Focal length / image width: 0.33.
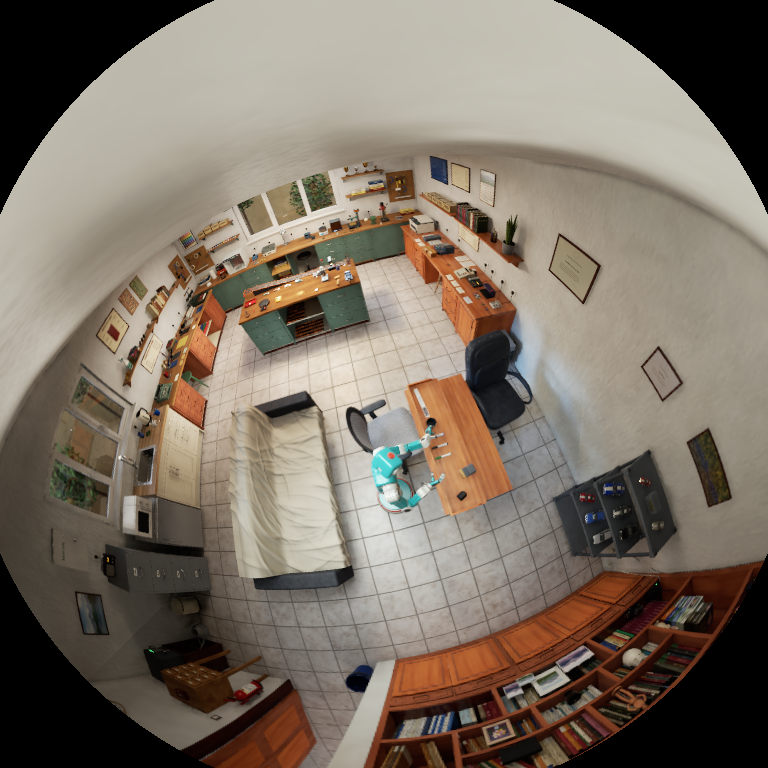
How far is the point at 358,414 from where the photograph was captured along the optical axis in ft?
7.256

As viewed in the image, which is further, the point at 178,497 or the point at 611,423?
the point at 178,497

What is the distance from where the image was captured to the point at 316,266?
532.7cm

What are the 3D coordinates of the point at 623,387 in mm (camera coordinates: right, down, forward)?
(1946, 28, 1402)

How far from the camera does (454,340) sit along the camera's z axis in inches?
140.45

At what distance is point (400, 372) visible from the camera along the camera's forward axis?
3395 mm

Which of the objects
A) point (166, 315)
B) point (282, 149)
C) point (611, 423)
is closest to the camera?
point (282, 149)

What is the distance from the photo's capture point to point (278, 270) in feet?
15.359

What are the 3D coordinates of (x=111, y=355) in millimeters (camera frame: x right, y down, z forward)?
(-3808, -398, 2031)

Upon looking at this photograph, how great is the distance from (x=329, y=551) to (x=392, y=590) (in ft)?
2.721

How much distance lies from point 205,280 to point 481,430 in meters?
6.020

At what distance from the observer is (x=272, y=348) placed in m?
3.857

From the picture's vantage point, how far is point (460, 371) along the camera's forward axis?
3.273m

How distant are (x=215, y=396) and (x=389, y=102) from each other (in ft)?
14.959

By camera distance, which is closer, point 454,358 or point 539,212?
point 539,212

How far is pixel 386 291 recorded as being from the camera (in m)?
4.394

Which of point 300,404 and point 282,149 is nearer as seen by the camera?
point 282,149

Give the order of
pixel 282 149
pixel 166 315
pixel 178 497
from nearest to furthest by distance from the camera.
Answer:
pixel 282 149 → pixel 178 497 → pixel 166 315

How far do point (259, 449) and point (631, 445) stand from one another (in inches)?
137.02

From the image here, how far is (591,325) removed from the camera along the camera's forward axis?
5.334 feet

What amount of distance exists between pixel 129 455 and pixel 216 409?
1692 millimetres

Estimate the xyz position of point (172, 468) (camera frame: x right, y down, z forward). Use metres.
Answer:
(-2.758, 1.102, 2.355)

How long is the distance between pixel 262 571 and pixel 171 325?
176.86 inches
